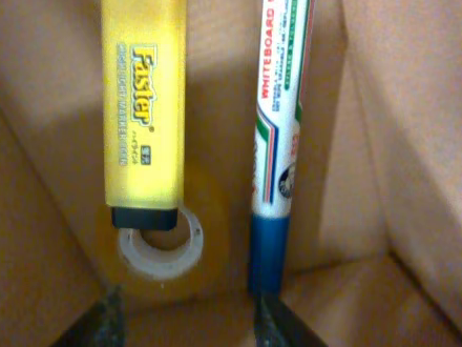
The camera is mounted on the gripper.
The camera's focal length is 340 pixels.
What lateral correction lines the TCP up with the blue marker near (270, 261)?
0.032 m to the right
How far away is the yellow highlighter near (144, 21) from the hand's fingertips?
0.081 m
what's the forward distance to the blue marker near (270, 261) from the fingertips along the gripper's axis
0.039 m
